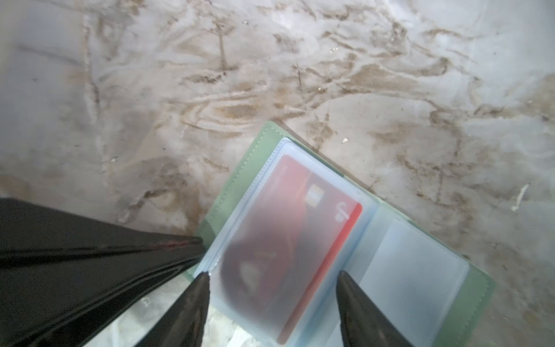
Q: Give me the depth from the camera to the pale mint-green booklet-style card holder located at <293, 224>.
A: 0.12 m.
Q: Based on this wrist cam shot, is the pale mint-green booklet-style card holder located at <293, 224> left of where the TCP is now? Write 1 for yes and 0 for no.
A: 0
